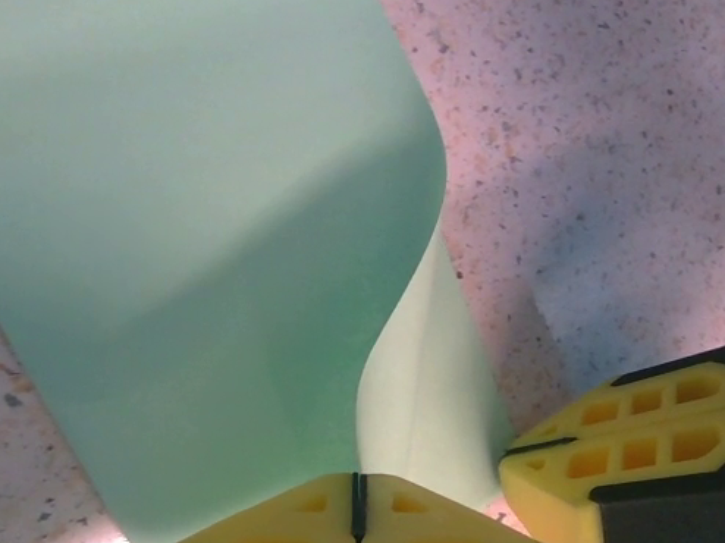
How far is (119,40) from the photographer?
0.112m

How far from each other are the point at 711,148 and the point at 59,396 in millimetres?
225

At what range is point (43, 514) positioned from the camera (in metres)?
0.104

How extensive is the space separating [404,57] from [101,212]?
3.22 inches

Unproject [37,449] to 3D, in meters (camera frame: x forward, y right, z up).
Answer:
(0.104, -0.061, -0.033)

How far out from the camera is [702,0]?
0.688ft

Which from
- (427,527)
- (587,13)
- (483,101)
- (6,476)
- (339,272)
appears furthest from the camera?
(587,13)

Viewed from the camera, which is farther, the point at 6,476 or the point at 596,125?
the point at 596,125

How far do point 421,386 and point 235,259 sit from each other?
59 mm

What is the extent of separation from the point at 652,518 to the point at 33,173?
0.137 metres

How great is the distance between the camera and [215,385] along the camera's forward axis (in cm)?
12.1

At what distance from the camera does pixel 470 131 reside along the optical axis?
156mm

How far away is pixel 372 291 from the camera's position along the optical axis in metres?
0.140

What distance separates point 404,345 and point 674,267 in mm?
117

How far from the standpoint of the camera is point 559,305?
0.174 metres

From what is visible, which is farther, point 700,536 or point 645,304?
point 645,304

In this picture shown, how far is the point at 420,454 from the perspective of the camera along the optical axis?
0.484 feet

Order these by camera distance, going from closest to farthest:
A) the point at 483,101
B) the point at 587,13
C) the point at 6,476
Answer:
1. the point at 6,476
2. the point at 483,101
3. the point at 587,13

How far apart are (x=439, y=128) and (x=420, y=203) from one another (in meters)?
0.021

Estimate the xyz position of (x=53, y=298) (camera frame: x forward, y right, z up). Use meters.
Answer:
(0.106, -0.058, -0.005)

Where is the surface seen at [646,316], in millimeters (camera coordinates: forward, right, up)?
(195, 97, -15)

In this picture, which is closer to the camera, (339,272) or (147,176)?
(147,176)

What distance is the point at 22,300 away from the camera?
0.339ft
